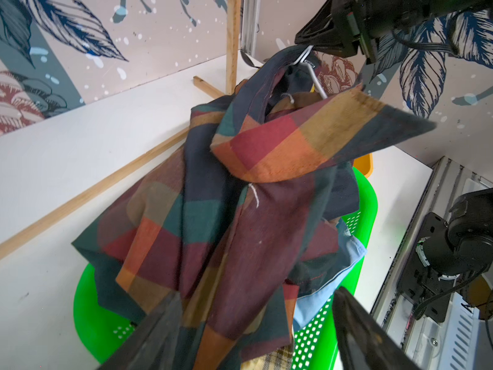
TCP line-up move for the green basket at (103, 329):
147 mm to the left; 126 mm down
tool tip to the green basket at (103, 329) along axis:
58 mm
